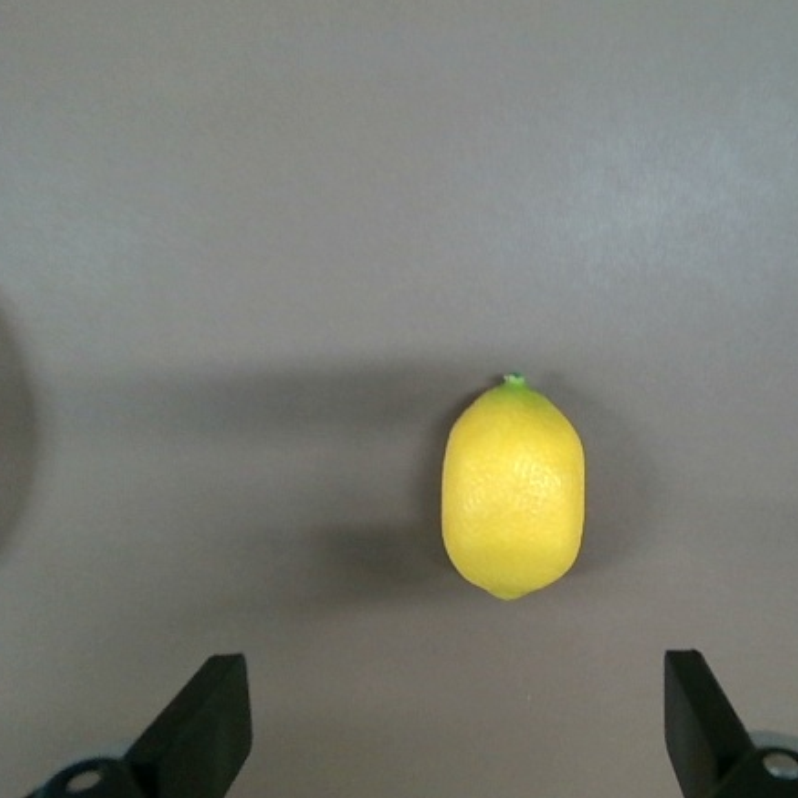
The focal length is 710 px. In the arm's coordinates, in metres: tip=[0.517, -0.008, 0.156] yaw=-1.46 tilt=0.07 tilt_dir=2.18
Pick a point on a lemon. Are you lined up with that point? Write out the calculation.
Lemon: pixel (514, 461)
Where the gripper would land: (489, 521)
Gap right in the picture: about 0.010 m
Gap up in the picture: about 0.022 m
Picture right, in the arm's axes = (cos(yaw), sin(yaw)) = (cos(-1.46), sin(-1.46)) = (0.111, -0.994)
Picture up, in the arm's axes = (-sin(yaw), cos(yaw)) = (0.994, 0.111)
Move = gap right * picture right + gap up * picture up = 0.010 * (0.111, -0.994) + 0.022 * (0.994, 0.111) = (0.023, -0.007) m
Goal = tip + move = (0.517, -0.008) + (0.023, -0.007) = (0.540, -0.015) m
Length of the move = sqrt(0.023^2 + (-0.007)^2) = 0.024 m
Lined up (within 0.02 m)? 0.024 >= 0.02, so no
